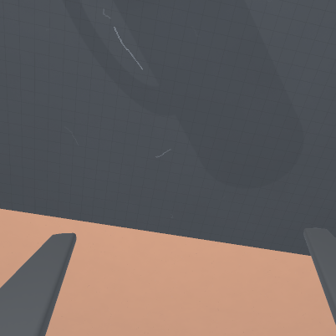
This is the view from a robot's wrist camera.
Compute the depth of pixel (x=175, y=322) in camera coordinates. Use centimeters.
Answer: about 157.6 centimeters
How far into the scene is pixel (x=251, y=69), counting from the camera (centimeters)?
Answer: about 27.9 centimeters
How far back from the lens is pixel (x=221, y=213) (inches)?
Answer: about 13.8 inches
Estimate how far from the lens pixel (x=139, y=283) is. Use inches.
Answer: about 57.5 inches
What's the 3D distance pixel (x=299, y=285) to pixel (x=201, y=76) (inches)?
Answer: about 52.3 inches
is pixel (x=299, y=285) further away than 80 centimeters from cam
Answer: yes
